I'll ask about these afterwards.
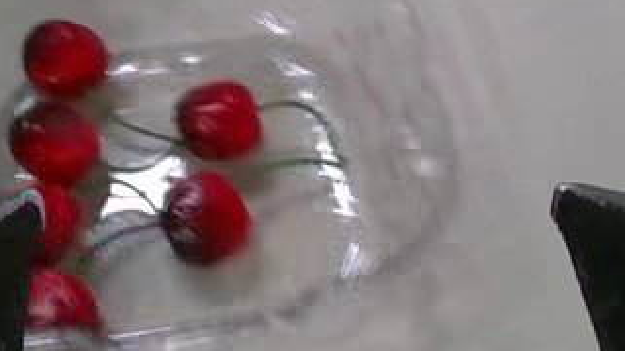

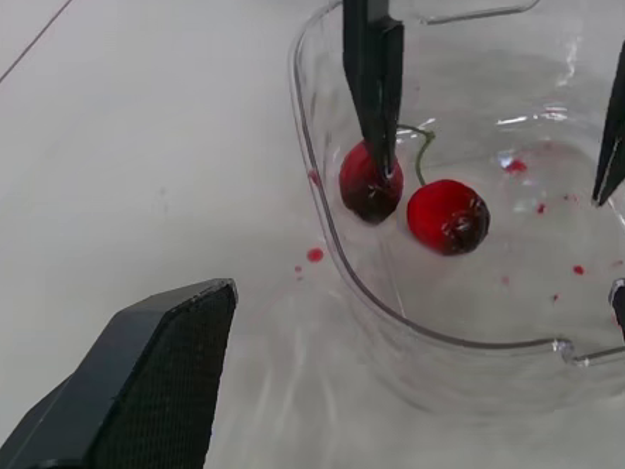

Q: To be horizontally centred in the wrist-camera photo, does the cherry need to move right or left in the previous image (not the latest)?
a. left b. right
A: b
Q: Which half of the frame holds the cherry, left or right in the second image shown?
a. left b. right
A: b
